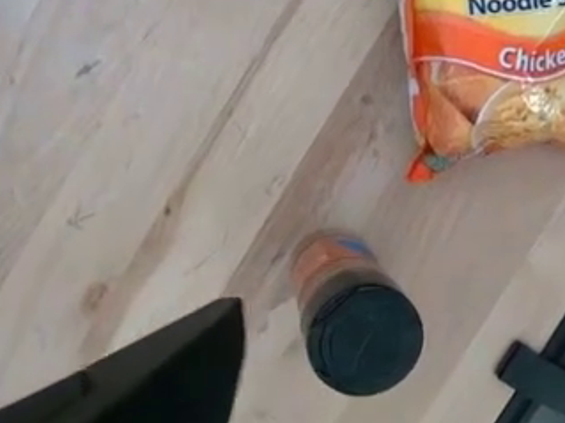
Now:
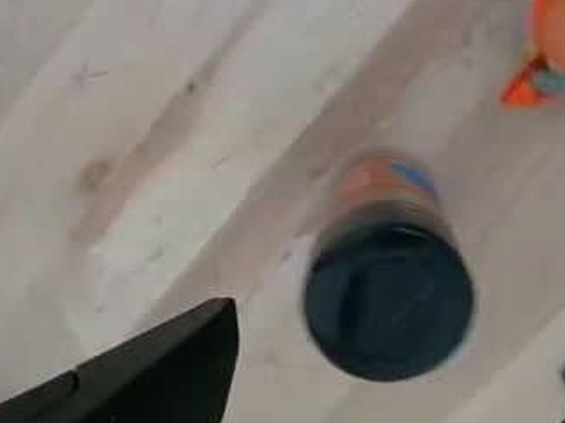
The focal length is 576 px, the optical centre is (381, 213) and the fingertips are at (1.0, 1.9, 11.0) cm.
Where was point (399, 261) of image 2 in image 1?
[367, 309]
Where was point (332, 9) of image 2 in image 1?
[268, 133]
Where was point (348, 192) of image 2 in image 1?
[313, 269]
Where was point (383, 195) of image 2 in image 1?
[342, 266]
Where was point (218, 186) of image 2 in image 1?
[200, 285]
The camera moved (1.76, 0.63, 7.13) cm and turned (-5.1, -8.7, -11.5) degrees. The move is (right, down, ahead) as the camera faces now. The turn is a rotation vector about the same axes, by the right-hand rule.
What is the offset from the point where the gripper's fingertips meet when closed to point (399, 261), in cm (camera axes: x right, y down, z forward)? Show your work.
In image 1: (367, 309)
Lens distortion: small
Without the rotation = (367, 309) rotated by (5.1, 8.7, 11.5) degrees = (440, 262)
Disparity in x = 440 - 399 = 41 px
Pixels from centre = 440 - 381 = 59 px
Depth = (focal length · move right - pixels from centre · move ahead) / disparity = (576 · 1.76 - 59 · 7.13) / 41 = (1013.76 - 420.67) / 41 = 593.09 / 41 = 14.5 cm
Right of the camera = (x - centre x) · depth / focal length = (399 - 381) · 14.5 / 576 = 0.5 cm
Down from the camera = (y - centre y) · depth / focal length = (261 - 213) · 14.5 / 576 = 1.2 cm
Offset = (right, down, depth) - fingertips = (0.5, 1.2, 14.5) - (1.0, 1.9, 11.0) = (-0.5, -0.7, 3.5) cm
Between the fingers? no
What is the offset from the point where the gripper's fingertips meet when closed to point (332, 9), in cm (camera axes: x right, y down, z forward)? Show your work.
In image 1: (268, 133)
Lens distortion: small
Without the rotation = (268, 133) rotated by (5.1, 8.7, 11.5) degrees = (378, 70)
Disparity in y = 70 - 9 = 61 px
Pixels from centre = 70 - 213 = -143 px
Depth = (focal length · move down - pixels from centre · move ahead) / disparity = (576 · 0.63 - (-143) · 7.13) / 61 = (362.88 - (-1019.59)) / 61 = 1382.47 / 61 = 22.7 cm
Right of the camera = (x - centre x) · depth / focal length = (332 - 381) · 22.7 / 576 = -1.9 cm
Down from the camera = (y - centre y) · depth / focal length = (9 - 213) · 22.7 / 576 = -8.0 cm
Offset = (right, down, depth) - fingertips = (-1.9, -8.0, 22.7) - (1.0, 1.9, 11.0) = (-2.9, -9.9, 11.7) cm
Between the fingers? no
